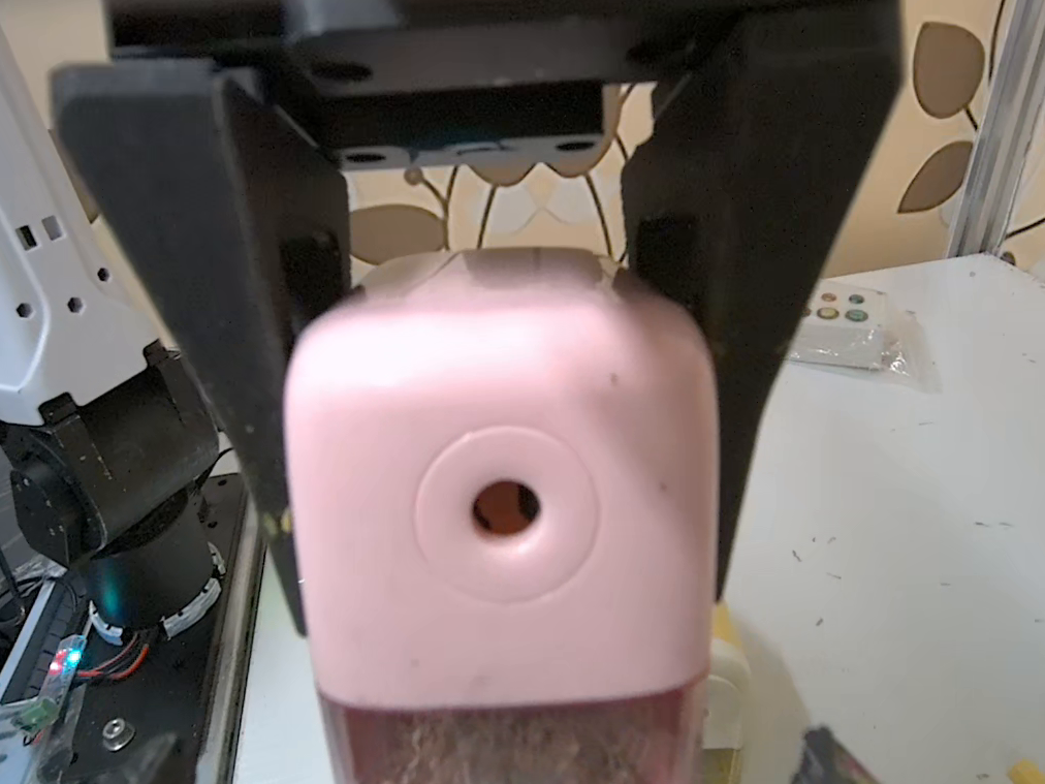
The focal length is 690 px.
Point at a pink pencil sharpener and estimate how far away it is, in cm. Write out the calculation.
Location: (501, 404)
Opposite edges: (301, 570), (715, 554)
Span in pixels = √((715 - 301)² + (570 - 554)²) = 414 px
Real span ≈ 5.1 cm
Distance from the camera = focal length × real span / span in pixels = 690 × 5.1 / 414 = 8.5 cm
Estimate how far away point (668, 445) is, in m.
0.081
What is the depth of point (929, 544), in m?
0.406
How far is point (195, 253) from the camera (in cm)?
8.6
